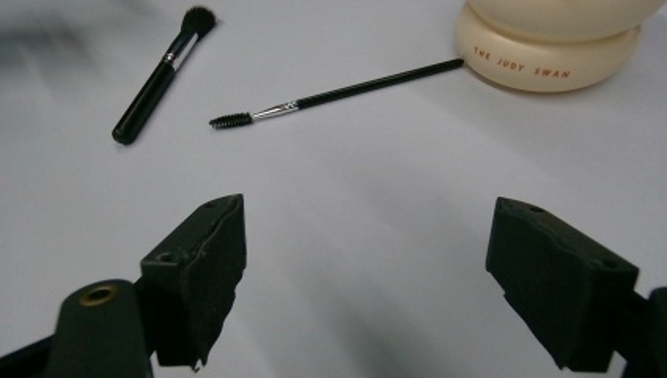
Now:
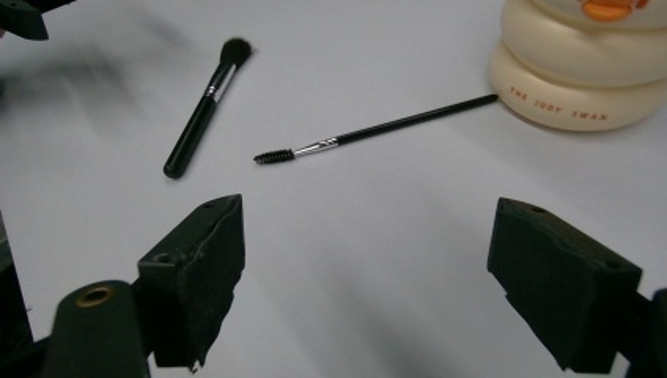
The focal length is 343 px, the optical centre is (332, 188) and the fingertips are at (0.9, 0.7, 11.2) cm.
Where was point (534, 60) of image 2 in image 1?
[498, 17]
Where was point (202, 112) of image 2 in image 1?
[158, 78]
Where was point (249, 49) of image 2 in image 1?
[213, 19]
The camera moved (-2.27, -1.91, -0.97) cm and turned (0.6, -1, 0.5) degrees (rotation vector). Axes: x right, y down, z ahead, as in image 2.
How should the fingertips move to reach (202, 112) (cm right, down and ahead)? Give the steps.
In image 1: (158, 78)
Lens distortion: small
Without the rotation = (158, 78) rotated by (-0.6, 1, -0.5) degrees = (165, 84)
Disparity in x = 165 - 202 = -37 px
Pixels from centre = 165 - 332 = -167 px
Depth = (focal length × move right - pixels from centre × move ahead) / disparity = (343 × (-2.27) - (-167) × (-0.97)) / (-37) = (-778.61 - 161.99) / (-37) = -940.6 / (-37) = 25.4 cm
Right of the camera = (x - centre x) × depth / focal length = (202 - 332) × 25.4 / 343 = -9.6 cm
Down from the camera = (y - centre y) × depth / focal length = (112 - 188) × 25.4 / 343 = -5.6 cm
Offset = (right, down, depth) - fingertips = (-9.6, -5.6, 25.4) - (0.9, 0.7, 11.2) = (-10.5, -6.3, 14.2) cm
If I closed now, would that point be between the fingertips? no
